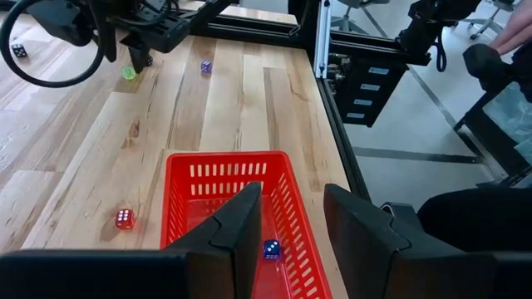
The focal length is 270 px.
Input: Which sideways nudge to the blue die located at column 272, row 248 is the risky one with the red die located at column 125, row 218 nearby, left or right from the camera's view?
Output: left
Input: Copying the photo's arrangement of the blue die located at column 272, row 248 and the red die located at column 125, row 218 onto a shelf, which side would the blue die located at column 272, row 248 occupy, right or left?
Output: right
